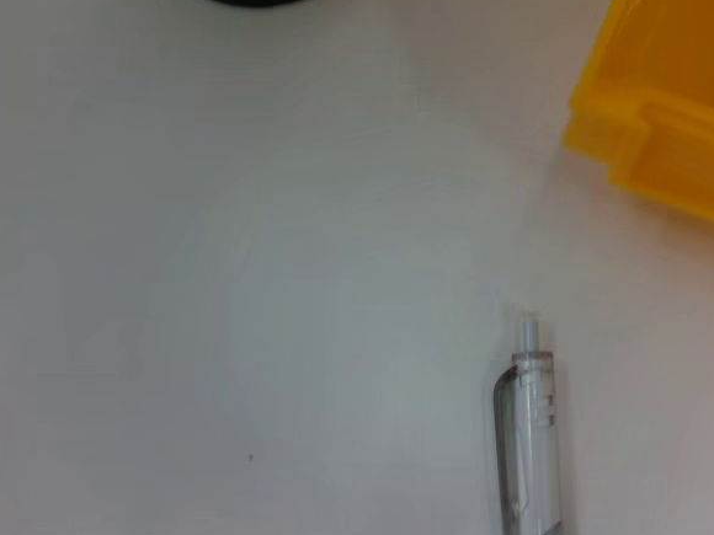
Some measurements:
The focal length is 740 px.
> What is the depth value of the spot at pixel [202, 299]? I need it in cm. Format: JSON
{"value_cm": 21}
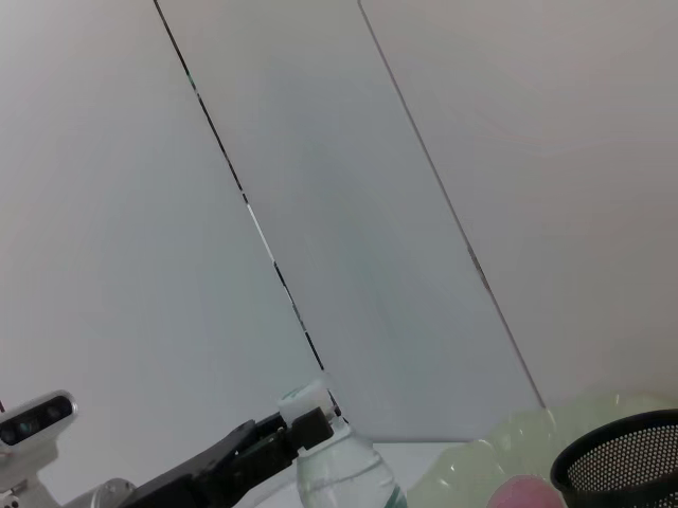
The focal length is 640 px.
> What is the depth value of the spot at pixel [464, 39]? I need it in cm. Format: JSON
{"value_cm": 57}
